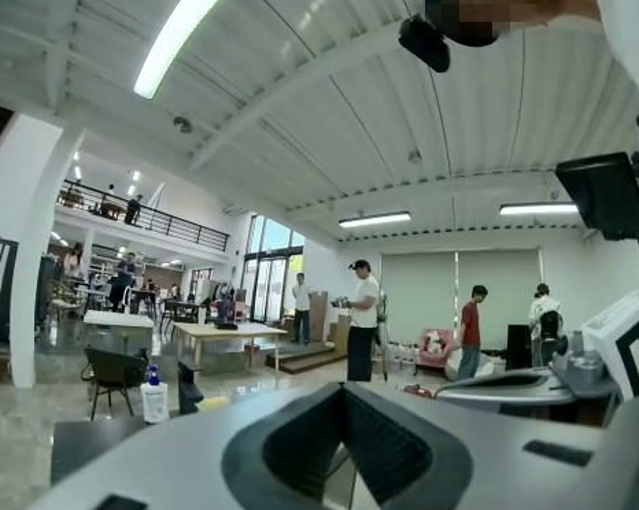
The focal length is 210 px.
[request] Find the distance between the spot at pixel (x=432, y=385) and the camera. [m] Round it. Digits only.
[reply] 2.41
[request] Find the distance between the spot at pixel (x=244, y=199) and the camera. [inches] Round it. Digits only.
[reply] 121
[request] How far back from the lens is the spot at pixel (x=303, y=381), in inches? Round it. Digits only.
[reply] 101
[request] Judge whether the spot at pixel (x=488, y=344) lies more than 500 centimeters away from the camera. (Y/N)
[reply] N.
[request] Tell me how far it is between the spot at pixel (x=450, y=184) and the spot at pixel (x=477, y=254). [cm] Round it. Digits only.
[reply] 206
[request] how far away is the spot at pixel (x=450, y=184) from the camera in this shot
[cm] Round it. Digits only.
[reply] 221
